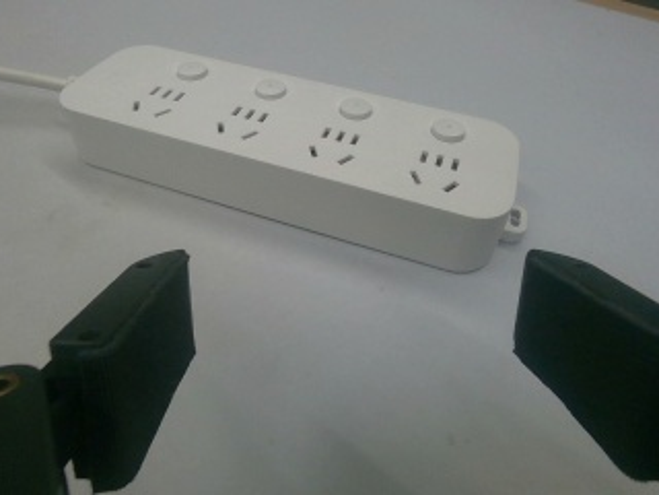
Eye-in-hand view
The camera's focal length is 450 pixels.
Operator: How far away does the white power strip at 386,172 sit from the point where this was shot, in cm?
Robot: The depth is 17.2 centimeters.
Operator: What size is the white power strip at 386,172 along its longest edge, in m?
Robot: It's about 0.190 meters long.
